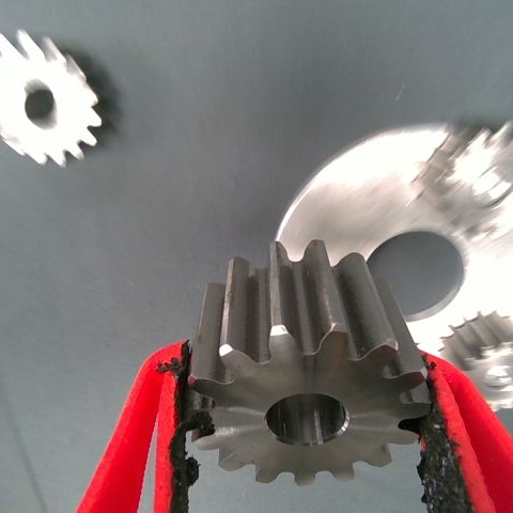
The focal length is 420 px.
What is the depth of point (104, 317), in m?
0.224
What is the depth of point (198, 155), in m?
0.185
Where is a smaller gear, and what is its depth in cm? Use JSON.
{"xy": [30, 72], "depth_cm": 16.3}
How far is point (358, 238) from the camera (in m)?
0.197
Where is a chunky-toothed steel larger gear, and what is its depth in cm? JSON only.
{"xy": [308, 363], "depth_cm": 7.4}
